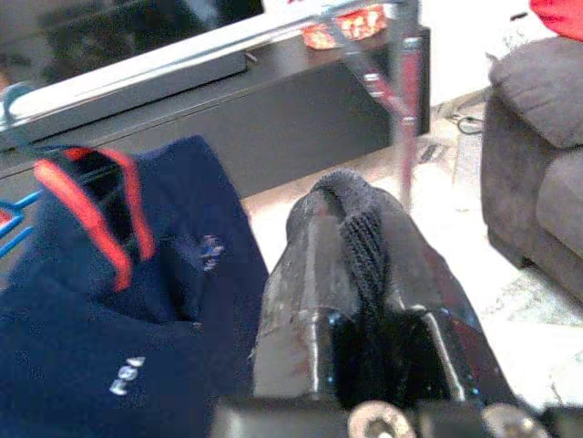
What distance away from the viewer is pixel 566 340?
0.782 meters

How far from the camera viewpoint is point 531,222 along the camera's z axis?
0.811 metres

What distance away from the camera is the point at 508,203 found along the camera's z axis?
2.828 ft

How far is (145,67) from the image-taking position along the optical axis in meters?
0.307

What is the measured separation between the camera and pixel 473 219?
108.0 cm

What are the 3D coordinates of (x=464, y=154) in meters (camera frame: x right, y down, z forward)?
(0.615, -0.209, 1.309)

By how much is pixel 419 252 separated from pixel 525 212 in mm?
903

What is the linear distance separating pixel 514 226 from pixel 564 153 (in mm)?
263

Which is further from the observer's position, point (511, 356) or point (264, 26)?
point (511, 356)

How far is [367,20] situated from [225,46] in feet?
2.758

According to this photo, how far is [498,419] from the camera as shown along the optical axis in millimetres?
53

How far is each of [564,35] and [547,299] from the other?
565 mm

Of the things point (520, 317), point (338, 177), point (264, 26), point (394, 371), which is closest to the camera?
point (394, 371)

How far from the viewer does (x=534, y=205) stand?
0.780 m

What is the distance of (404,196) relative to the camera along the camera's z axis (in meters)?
0.516

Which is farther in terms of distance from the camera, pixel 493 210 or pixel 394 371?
pixel 493 210

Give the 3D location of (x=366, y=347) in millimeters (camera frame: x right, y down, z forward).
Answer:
(13, 22, 61)

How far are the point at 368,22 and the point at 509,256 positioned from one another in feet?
2.416

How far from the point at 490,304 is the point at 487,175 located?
312mm

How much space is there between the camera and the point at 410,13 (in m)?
0.358

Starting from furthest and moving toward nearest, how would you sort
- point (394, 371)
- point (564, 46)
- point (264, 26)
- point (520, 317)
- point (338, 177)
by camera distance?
1. point (520, 317)
2. point (564, 46)
3. point (264, 26)
4. point (338, 177)
5. point (394, 371)

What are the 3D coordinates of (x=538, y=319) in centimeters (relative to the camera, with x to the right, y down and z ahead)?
(55.9, 24.0, 82.8)
